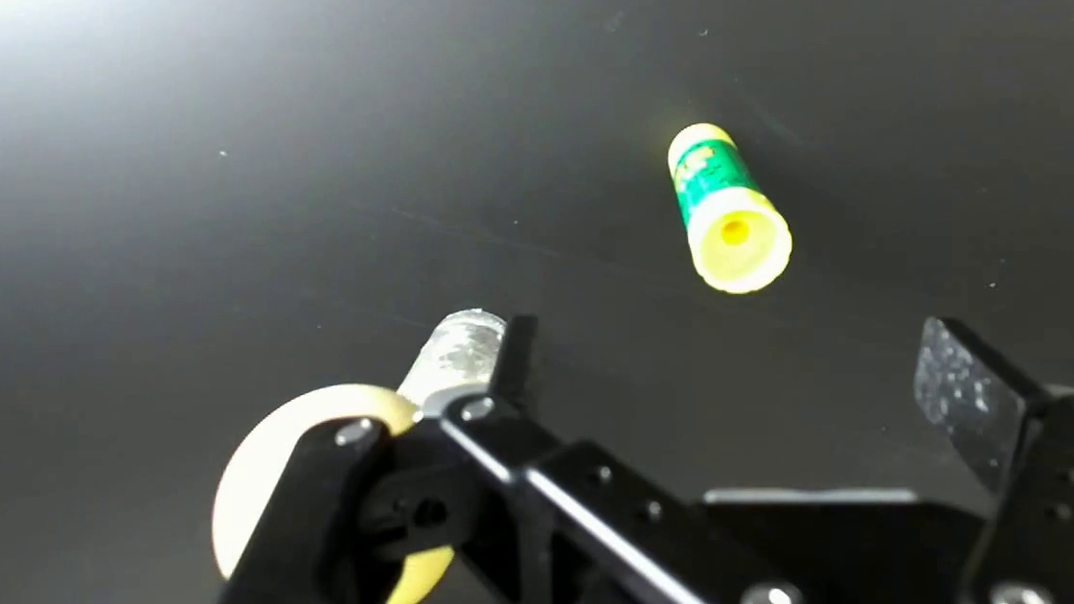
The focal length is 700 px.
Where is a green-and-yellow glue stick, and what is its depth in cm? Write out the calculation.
Location: (738, 231)
Edges: (683, 219), (764, 196)
Apparent size = sqrt((764 - 683)**2 + (219 - 196)**2) = 84 px
True size ~ 2.7 cm
Depth = focal length * true size / apparent size = 700 * 2.7 / 84 = 22.5 cm
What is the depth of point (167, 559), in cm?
43.3
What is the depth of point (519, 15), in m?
0.299
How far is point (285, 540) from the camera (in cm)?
8.5
